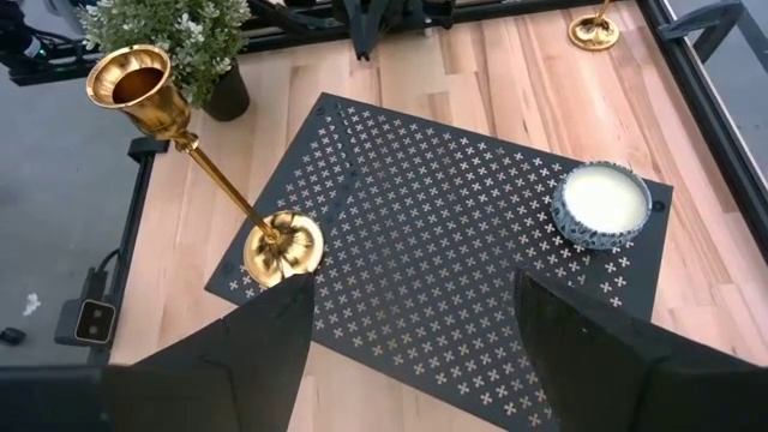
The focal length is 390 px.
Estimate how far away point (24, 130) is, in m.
1.841
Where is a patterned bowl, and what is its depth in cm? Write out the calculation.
Pixel: (601, 199)
Endpoints: (564, 177), (636, 233)
Apparent size = sqrt((636 - 564)^2 + (233 - 177)^2) = 91 px
True size ≈ 5.9 cm
Distance from the camera = focal length * true size / apparent size = 390 * 5.9 / 91 = 25.3 cm
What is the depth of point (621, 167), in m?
0.278
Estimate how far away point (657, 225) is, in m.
0.294
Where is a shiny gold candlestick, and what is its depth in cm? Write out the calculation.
Pixel: (593, 30)
Endpoints: (574, 44), (611, 21)
Apparent size = sqrt((611 - 574)^2 + (44 - 21)^2) = 44 px
True size ≈ 6.1 cm
Distance from the camera = focal length * true size / apparent size = 390 * 6.1 / 44 = 54.1 cm
